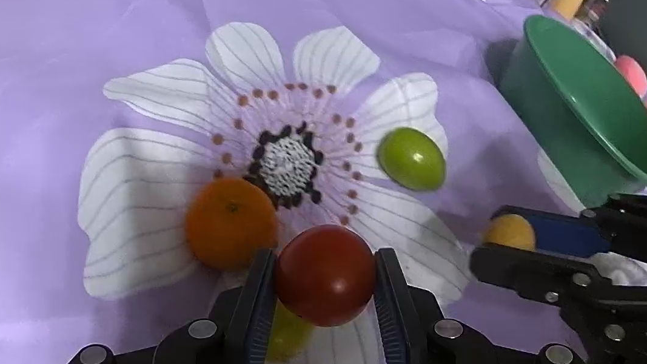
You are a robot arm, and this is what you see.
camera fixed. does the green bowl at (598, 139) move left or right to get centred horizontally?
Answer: Left
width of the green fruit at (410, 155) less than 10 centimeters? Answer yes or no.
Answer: Yes
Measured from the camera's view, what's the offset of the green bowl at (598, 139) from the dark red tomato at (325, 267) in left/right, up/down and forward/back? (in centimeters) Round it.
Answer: Right: 19 centimeters, up: 5 centimeters and forward: 11 centimeters
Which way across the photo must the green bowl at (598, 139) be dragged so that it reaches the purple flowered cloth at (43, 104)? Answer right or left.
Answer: Left
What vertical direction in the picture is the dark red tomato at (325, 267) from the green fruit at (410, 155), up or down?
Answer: Down
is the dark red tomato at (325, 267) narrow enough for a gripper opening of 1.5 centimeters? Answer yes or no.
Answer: No
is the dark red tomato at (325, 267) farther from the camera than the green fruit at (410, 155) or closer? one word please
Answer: Closer
